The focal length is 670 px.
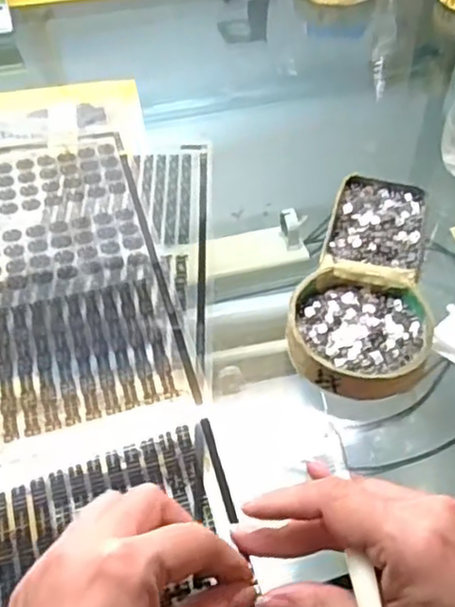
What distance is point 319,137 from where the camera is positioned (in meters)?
0.85

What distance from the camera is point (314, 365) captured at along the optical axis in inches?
14.22

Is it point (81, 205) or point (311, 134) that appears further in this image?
point (311, 134)

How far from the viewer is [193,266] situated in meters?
0.43

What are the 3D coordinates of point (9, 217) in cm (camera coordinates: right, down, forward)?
(-14.5, -5.7, 46.5)

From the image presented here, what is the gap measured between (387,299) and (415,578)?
189 mm

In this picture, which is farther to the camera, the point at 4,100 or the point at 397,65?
the point at 397,65

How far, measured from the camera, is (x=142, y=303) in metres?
0.41

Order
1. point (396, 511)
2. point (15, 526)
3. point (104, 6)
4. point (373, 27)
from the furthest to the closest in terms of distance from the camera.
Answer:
point (373, 27)
point (104, 6)
point (15, 526)
point (396, 511)

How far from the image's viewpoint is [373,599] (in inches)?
10.23

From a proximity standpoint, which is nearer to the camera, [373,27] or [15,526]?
[15,526]

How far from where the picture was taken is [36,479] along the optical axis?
13.17 inches

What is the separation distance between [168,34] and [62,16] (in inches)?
4.30

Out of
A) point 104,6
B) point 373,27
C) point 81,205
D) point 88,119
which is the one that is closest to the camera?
point 81,205

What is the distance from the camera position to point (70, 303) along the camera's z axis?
1.343 feet

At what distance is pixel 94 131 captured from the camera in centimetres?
52.5

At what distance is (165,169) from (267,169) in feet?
1.07

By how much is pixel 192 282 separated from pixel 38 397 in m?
0.11

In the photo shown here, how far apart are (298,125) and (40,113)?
411 millimetres

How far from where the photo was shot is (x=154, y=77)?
76.5cm

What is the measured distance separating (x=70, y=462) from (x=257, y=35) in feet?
1.79

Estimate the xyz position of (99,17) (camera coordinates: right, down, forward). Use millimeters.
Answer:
(-133, -300, 722)

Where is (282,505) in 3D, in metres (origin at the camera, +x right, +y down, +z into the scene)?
(0.023, 0.085, 0.282)
